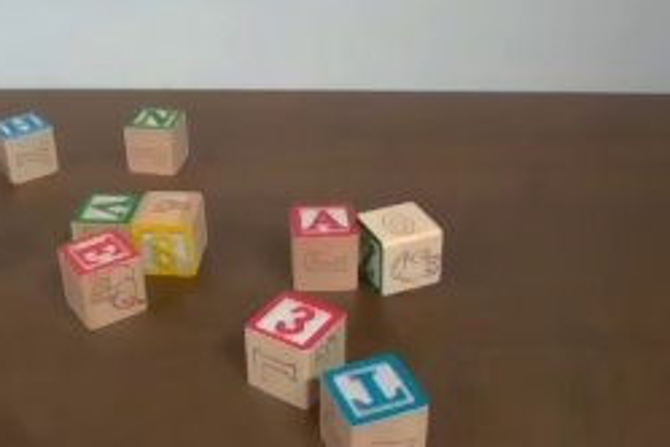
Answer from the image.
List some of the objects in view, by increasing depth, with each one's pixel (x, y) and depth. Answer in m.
1. wooden alphabet block: [294, 337]; 0.340 m
2. wooden alphabet block: [100, 273]; 0.392 m
3. wooden alphabet block: [402, 251]; 0.398 m
4. wooden alphabet block: [324, 238]; 0.405 m
5. wooden alphabet block: [168, 230]; 0.419 m
6. wooden alphabet block: [100, 211]; 0.432 m
7. wooden alphabet block: [154, 138]; 0.518 m

